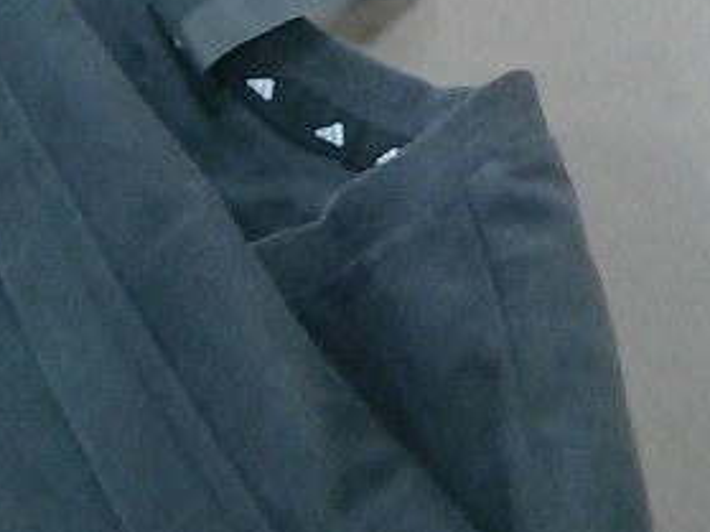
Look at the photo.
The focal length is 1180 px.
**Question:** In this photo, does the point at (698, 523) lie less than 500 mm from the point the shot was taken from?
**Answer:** Yep.

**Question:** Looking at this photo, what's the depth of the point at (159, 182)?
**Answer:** 234 mm.

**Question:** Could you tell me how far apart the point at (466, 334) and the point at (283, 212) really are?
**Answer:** 57 mm.

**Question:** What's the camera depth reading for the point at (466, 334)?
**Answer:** 207 mm.

